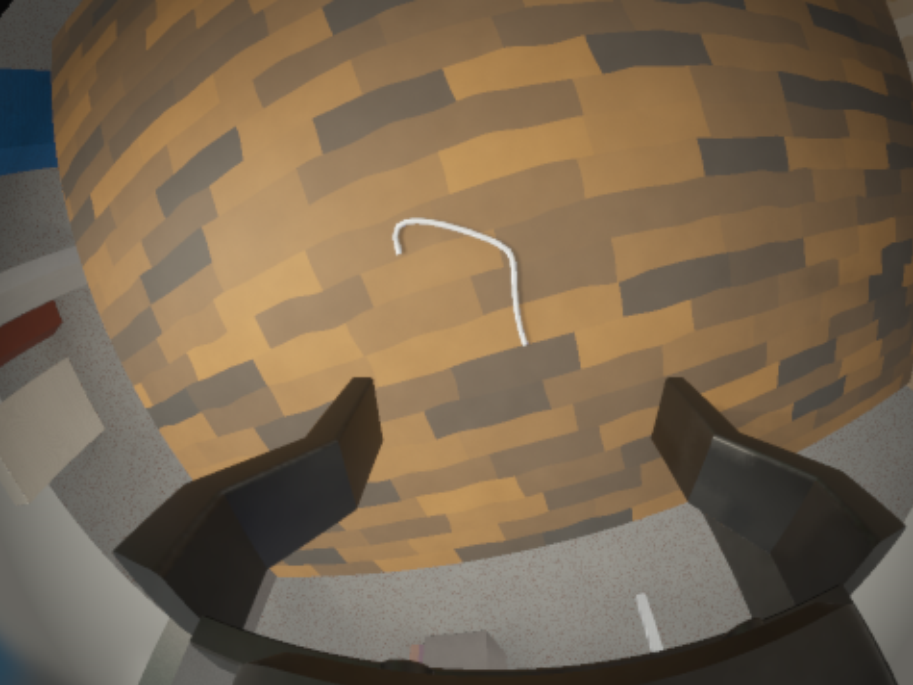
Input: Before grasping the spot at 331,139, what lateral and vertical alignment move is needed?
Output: Left 15.0 centimeters / up 12.4 centimeters
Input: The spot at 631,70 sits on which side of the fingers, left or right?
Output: Right
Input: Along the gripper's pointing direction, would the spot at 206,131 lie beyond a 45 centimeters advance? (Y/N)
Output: N
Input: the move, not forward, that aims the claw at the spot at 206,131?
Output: Left 29.8 centimeters / up 16.6 centimeters
